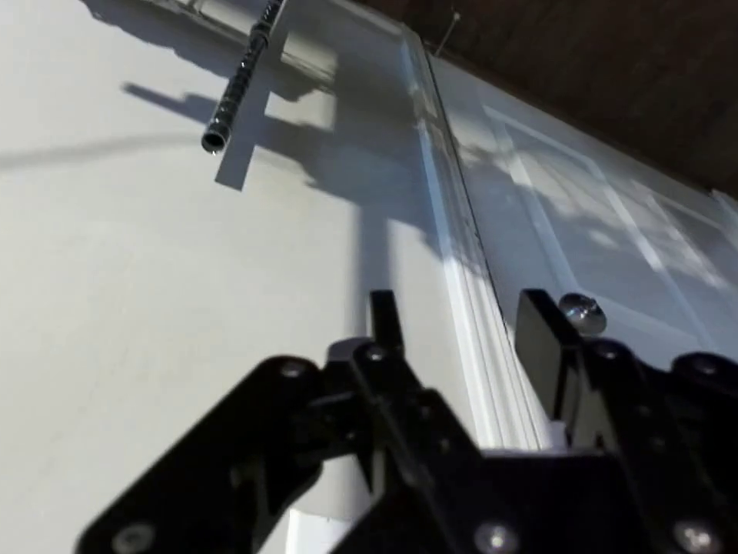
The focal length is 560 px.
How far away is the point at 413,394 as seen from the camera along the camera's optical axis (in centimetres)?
10.4

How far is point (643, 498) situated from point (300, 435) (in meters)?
0.064

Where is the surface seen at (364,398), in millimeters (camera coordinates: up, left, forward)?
(-24, 1, 112)

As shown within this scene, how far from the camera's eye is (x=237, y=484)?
0.090 metres

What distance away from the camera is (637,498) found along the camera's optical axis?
0.260 feet

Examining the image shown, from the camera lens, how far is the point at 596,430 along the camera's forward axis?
10.7 cm

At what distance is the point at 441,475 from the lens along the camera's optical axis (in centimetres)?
8.2

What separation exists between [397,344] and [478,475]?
5.7 centimetres

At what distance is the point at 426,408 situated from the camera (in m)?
0.099

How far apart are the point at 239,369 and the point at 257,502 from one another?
0.303 meters

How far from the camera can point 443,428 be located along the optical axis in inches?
3.69

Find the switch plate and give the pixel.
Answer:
(319,532)

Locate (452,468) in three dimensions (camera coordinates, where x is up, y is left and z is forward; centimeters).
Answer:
(-2.8, -1.2, 8.3)

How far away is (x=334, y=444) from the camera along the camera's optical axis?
12.1 centimetres
